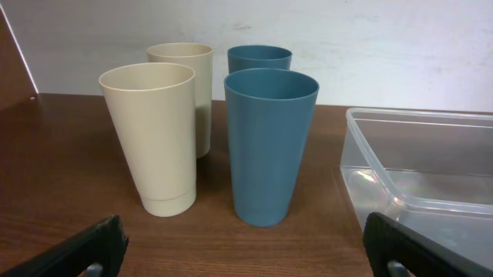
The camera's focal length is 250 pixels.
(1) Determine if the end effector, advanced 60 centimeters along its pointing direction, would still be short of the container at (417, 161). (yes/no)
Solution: no
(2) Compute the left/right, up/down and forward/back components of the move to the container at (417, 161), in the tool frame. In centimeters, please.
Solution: 26.3 to the right / 12.8 down / 25.9 forward
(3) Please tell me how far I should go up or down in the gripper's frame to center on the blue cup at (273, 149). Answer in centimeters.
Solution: 3.7 down
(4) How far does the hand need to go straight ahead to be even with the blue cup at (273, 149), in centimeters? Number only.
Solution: 13.1
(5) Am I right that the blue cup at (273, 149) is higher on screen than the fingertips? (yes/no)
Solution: yes
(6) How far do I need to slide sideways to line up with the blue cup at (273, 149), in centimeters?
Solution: 2.4 to the right
